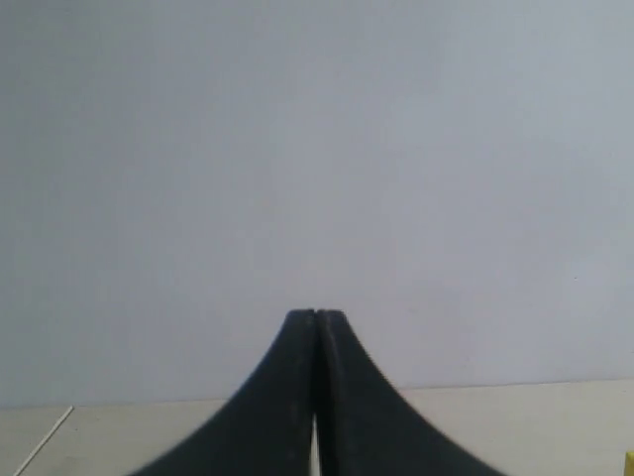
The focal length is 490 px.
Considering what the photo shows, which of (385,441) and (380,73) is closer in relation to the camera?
(385,441)

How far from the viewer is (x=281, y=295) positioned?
699 mm

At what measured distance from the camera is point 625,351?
73.8cm

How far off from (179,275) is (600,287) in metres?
0.60

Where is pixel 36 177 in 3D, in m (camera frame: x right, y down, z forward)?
(-0.366, -0.050, 0.646)

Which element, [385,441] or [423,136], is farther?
[423,136]

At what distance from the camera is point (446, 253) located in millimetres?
685

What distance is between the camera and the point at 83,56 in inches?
23.68

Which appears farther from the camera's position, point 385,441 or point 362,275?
point 362,275

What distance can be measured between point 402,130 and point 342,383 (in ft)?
1.89

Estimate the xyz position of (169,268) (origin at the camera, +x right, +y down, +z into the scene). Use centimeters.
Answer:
(-20.4, 7.4, 68.6)

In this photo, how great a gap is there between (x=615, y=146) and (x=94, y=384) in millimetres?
810

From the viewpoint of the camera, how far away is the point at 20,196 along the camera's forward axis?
25.76 inches

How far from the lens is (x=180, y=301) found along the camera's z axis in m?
0.70

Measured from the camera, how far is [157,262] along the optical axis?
68.3 centimetres

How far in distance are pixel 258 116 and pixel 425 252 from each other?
295mm

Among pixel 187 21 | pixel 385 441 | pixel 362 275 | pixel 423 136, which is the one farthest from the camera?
pixel 362 275

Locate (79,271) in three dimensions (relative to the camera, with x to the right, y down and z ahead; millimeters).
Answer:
(-329, 78, 687)

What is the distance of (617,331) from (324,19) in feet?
2.01

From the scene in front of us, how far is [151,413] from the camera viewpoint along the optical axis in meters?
0.73

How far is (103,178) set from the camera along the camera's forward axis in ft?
2.12

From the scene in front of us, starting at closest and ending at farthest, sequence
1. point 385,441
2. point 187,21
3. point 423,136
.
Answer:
1. point 385,441
2. point 187,21
3. point 423,136

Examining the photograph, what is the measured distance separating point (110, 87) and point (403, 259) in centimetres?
44.6
